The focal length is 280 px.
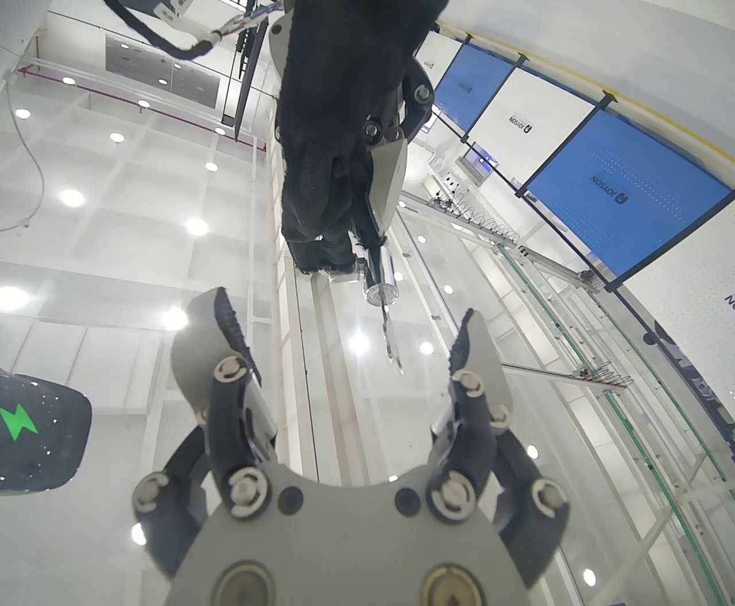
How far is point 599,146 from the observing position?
93.26 inches

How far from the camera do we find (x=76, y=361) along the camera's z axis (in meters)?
3.719

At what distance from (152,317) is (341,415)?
3499 mm

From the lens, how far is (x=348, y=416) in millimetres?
4351

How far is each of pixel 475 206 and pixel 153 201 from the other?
661.0 centimetres

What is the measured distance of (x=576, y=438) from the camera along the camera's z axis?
16.149 ft

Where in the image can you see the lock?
(379, 276)

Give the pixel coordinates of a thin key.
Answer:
(392,345)

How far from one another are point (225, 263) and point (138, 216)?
157.4 cm

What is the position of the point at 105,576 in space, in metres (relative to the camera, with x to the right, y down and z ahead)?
(-2.613, 2.856, 2.514)

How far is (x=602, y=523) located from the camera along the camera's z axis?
4031 mm

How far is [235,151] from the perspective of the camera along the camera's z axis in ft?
20.806

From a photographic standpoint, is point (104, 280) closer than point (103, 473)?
No

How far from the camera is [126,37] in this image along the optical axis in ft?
14.726

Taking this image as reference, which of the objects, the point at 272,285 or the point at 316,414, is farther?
the point at 272,285

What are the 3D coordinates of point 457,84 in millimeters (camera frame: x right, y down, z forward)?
(1582, -3317, 3899)

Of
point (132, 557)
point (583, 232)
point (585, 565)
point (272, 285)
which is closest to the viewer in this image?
point (583, 232)

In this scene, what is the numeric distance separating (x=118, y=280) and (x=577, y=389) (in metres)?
8.660

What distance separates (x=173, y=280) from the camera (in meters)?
4.444
